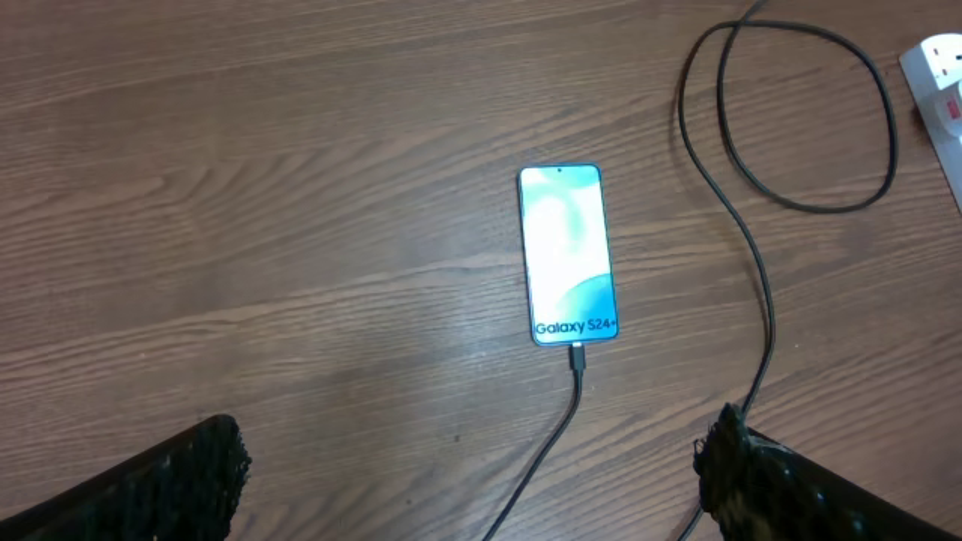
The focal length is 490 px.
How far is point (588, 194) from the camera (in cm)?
43.6
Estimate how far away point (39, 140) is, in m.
0.403
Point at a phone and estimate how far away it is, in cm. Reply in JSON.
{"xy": [559, 188], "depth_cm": 43.4}
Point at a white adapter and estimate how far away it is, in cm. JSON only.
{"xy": [934, 60], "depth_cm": 47.8}
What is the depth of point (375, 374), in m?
0.402
